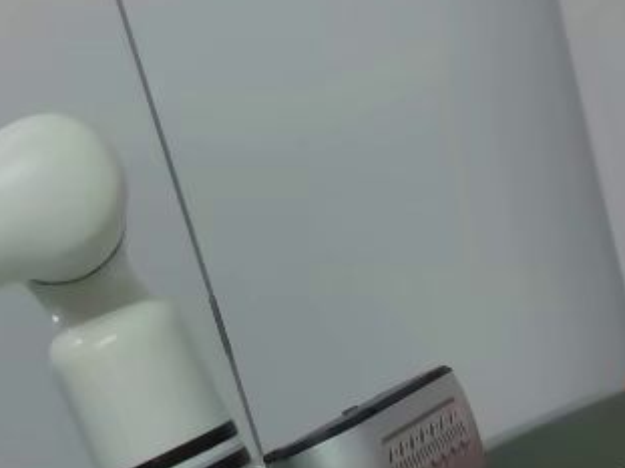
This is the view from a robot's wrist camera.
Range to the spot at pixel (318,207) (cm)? 89.1 cm
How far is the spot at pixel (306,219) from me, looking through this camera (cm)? 89.1 cm
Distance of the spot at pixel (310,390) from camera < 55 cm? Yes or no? no
